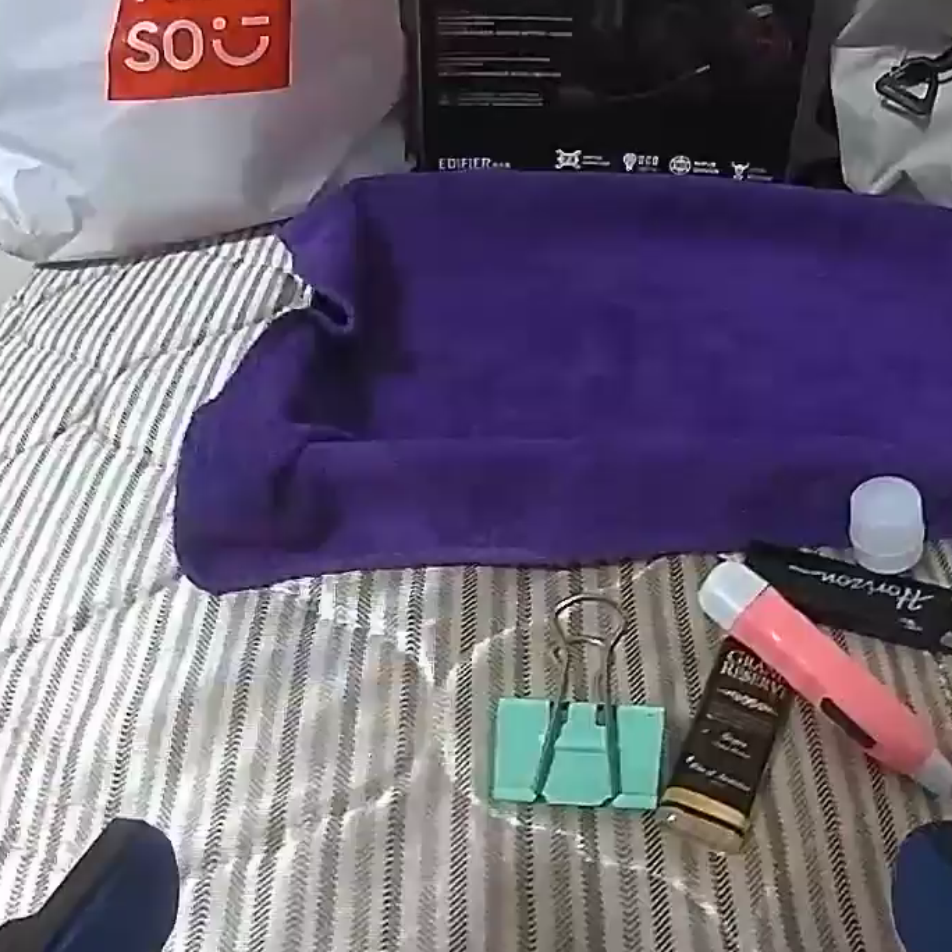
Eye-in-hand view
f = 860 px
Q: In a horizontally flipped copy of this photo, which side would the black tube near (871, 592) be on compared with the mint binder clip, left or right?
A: Left.
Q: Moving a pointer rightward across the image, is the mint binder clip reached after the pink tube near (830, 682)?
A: No.
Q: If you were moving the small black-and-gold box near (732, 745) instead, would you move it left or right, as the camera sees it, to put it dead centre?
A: Left.
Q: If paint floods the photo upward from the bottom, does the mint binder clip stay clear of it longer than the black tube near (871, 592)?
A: No.
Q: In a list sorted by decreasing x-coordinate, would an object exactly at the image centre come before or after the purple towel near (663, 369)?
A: After.
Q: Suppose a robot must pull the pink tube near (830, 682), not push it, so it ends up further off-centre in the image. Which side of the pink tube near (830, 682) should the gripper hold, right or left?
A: Right.
